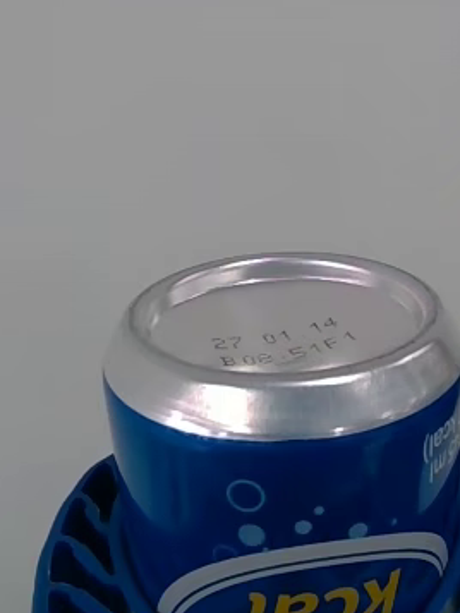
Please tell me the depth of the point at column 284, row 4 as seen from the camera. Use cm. 36.0 centimetres.
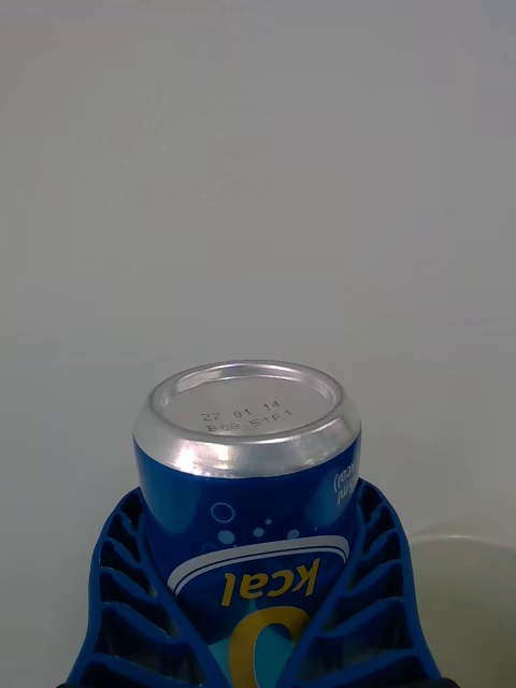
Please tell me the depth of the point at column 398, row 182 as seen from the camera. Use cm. 25.9 centimetres.
